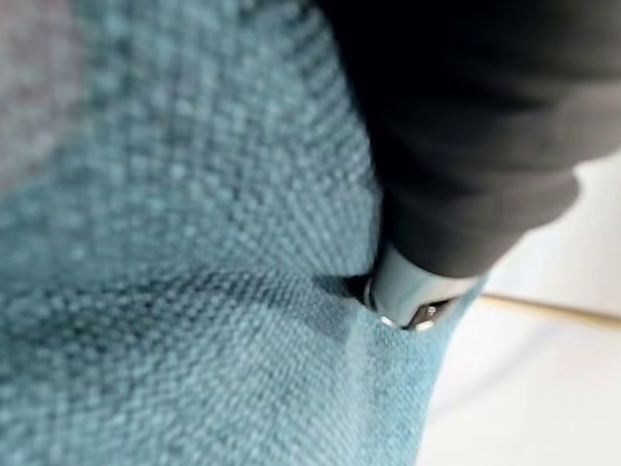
Range to the cushion at pixel [166, 298]?
A) 114mm
B) 226mm
C) 58mm
D) 29mm

C)

Range to the spot at [550, 119]?
A) 48mm
B) 25mm

A)

Range to the spot at [367, 166]?
A) 69mm
B) 227mm
C) 125mm
D) 412mm

A)

Range to the spot at [405, 193]?
A) 66mm
B) 117mm

A)

Range to the spot at [319, 379]?
A) 53mm
B) 84mm

B)

Range to the spot at [112, 361]?
A) 53mm
B) 115mm

A)

How far does the camera sit from the spot at [552, 191]?
A) 30mm
B) 16mm
C) 57mm
D) 8mm

C)

is the spot at [331, 429] closer than 38mm to the camera
A) No
B) Yes

A)

